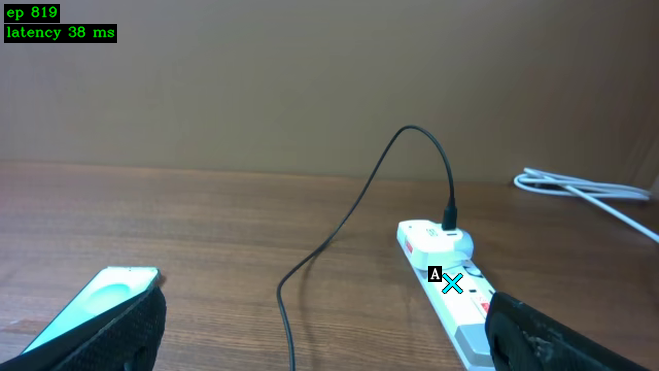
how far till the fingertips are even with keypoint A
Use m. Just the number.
0.196

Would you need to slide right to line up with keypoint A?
Yes.

